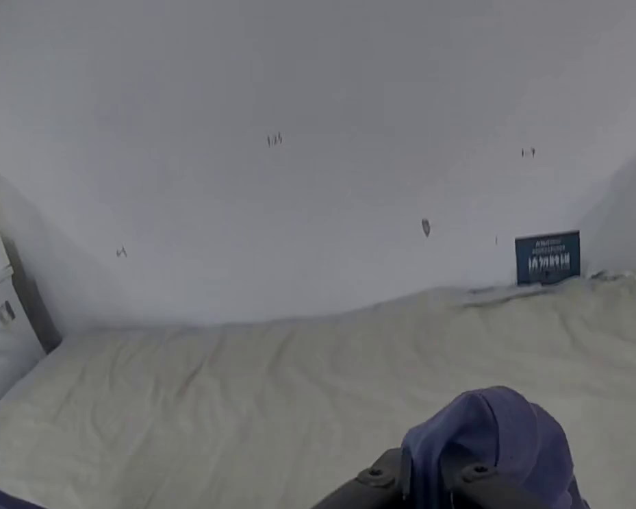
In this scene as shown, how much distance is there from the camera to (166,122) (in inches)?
40.92

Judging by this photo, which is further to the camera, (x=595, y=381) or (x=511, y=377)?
(x=511, y=377)

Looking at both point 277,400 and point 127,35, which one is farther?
point 127,35

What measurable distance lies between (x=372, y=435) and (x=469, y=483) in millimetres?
555

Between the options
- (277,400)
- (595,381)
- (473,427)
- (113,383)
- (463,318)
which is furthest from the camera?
(113,383)

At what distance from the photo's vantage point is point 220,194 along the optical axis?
42.03 inches

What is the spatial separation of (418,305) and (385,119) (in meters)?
0.463

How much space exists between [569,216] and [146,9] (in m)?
1.290

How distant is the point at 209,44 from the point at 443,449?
1.079 m

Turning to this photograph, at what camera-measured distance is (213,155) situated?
1.034 meters

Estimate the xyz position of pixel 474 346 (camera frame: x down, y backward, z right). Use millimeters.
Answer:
(182, -705, 302)

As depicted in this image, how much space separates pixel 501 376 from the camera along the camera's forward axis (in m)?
0.596

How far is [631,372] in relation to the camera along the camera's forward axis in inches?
18.36

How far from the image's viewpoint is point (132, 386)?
0.926m

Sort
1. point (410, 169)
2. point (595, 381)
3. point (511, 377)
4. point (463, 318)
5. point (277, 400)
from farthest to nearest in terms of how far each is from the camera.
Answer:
point (410, 169) > point (463, 318) > point (277, 400) > point (511, 377) > point (595, 381)

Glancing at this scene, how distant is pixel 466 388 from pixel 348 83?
0.716 m

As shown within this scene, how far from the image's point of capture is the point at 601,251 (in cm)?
82.4

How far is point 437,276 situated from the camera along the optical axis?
98.0 cm

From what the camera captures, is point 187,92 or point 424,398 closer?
point 424,398

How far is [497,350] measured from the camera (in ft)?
2.201

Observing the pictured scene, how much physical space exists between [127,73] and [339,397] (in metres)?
1.055

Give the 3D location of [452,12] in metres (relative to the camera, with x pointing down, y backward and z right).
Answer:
(-0.560, -0.747, 0.267)

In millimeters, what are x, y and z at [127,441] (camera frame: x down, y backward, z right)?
(372, -718, -426)
